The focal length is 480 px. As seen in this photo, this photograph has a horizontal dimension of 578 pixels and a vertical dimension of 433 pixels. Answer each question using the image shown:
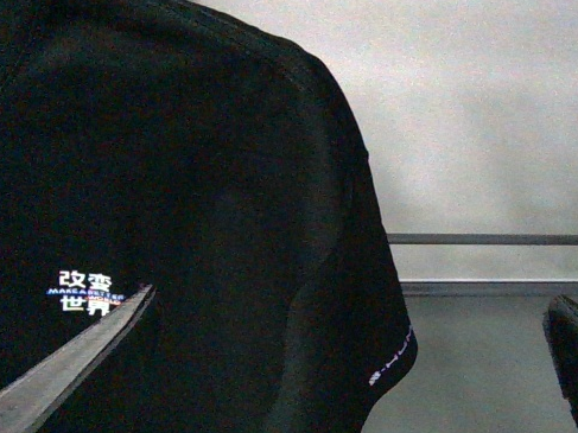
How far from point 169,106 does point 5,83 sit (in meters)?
0.07

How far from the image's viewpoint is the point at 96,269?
26.4 centimetres

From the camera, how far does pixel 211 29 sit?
0.658ft

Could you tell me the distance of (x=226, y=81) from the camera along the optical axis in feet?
0.69

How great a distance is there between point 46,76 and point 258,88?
3.56 inches

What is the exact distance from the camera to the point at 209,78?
0.21 meters

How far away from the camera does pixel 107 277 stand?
266 millimetres

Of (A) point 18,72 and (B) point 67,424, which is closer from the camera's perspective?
(B) point 67,424

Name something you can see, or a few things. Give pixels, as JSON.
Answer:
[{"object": "black T-shirt", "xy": [165, 164]}]

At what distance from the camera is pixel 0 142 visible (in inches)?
8.80

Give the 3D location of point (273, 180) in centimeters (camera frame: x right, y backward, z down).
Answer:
(-0.7, -23.0, -1.7)

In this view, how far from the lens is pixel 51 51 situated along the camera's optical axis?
0.20 m

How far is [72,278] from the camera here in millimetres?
267

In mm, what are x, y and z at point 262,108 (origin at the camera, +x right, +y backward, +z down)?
(-12, -217, -49)

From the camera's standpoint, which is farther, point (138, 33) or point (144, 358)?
point (138, 33)

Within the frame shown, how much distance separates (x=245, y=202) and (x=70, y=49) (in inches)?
3.99

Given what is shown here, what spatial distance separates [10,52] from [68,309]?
143 mm

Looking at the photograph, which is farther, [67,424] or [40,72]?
[40,72]
